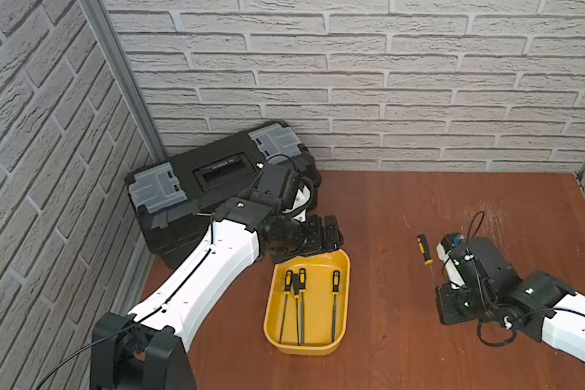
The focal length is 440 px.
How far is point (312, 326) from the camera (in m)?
0.946
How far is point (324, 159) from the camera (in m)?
1.247
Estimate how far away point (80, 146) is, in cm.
87.8
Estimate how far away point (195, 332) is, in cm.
49.8
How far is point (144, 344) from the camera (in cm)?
48.1
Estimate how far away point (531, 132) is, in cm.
116.5
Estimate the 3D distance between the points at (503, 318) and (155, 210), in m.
0.716
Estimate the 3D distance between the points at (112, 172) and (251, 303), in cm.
43.3
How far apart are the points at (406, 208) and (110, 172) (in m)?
0.710
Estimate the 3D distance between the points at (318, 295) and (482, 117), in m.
0.616
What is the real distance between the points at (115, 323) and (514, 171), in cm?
110.3
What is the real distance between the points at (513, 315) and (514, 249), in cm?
56.8
